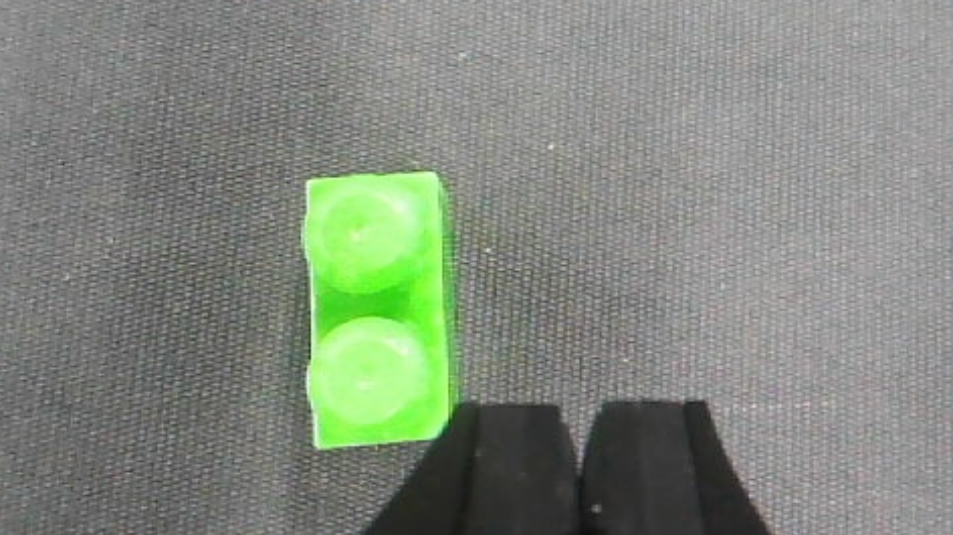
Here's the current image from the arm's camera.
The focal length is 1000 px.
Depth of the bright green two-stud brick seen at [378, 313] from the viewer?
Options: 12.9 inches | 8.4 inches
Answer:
8.4 inches
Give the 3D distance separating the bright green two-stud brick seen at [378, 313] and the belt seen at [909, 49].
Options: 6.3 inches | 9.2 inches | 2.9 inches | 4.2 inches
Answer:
6.3 inches
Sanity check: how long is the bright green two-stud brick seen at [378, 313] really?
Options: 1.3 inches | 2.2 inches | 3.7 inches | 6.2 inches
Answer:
2.2 inches
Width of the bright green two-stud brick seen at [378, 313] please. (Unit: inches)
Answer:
1.2 inches
